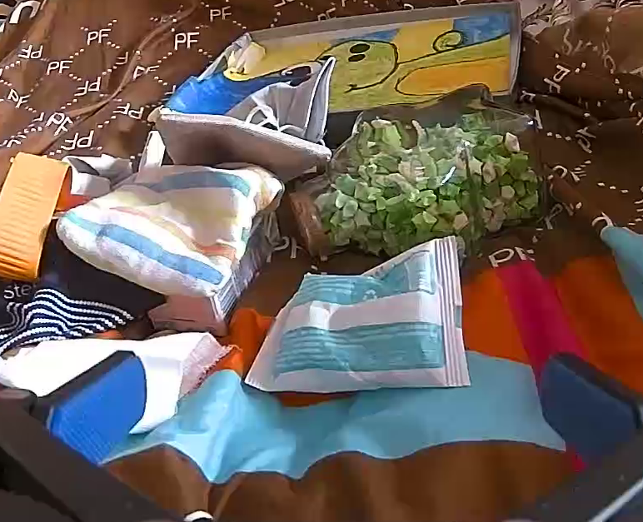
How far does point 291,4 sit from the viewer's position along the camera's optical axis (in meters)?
0.791

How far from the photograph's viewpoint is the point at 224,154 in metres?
0.411

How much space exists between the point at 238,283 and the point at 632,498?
0.338 metres

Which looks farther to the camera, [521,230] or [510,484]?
[521,230]

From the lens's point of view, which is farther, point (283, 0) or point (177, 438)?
point (283, 0)

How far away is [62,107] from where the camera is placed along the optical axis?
2.289ft

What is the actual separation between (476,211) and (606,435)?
30.0 cm

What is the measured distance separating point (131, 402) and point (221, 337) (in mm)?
254

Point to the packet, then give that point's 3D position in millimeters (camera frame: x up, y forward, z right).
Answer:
(369, 330), at (-34, 296, 23)

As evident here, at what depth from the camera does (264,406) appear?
0.301 metres

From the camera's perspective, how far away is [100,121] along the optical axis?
64.2 centimetres

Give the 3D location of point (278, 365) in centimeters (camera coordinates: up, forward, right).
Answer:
(-5.2, 30.7, -2.2)

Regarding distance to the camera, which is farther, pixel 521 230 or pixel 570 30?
pixel 570 30

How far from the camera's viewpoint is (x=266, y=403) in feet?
0.991

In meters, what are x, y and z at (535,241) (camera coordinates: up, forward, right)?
(0.011, 0.372, 0.134)

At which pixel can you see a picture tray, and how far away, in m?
(401, 54), 0.680 m

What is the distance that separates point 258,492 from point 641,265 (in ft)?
0.694

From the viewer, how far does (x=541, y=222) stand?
39.5 centimetres

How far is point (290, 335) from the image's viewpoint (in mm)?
312
